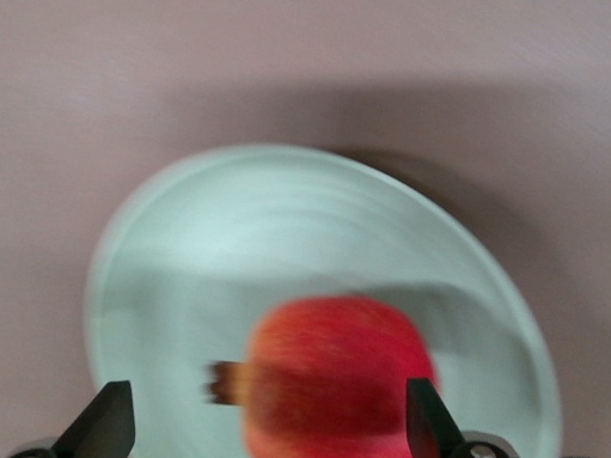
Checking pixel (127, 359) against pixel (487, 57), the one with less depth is pixel (487, 57).
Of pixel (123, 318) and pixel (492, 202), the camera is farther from pixel (123, 318).
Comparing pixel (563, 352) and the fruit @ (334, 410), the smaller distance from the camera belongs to the fruit @ (334, 410).
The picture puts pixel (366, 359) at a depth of 16.9 cm.
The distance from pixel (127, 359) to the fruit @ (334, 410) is 14.7 cm.
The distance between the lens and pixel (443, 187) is 19.7 cm.
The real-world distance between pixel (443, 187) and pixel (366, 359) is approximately 8.0 cm.
